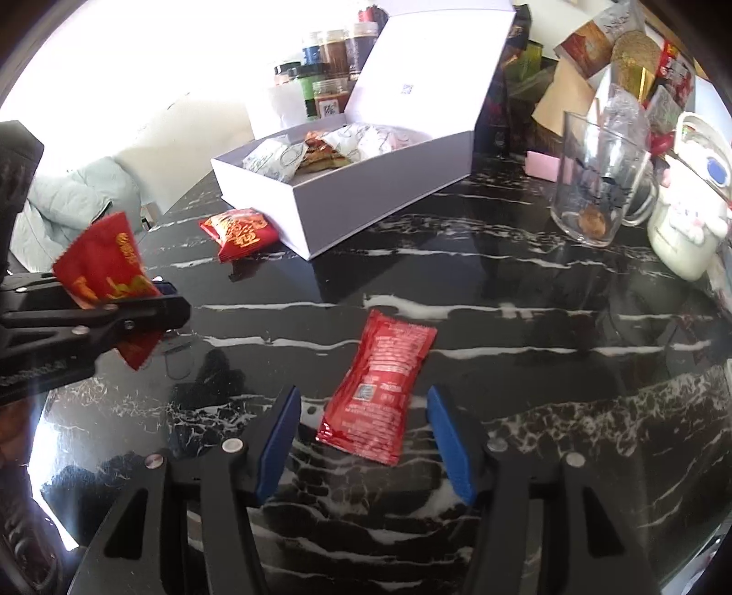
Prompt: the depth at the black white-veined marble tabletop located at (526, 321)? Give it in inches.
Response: 5.9

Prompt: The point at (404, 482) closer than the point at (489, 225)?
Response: Yes

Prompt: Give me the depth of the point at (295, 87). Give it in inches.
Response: 11.6

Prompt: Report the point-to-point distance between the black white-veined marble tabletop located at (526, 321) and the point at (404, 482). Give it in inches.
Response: 4.6

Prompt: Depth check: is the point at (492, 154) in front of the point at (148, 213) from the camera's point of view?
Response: Yes

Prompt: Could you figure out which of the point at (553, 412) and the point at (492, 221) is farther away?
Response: point at (492, 221)

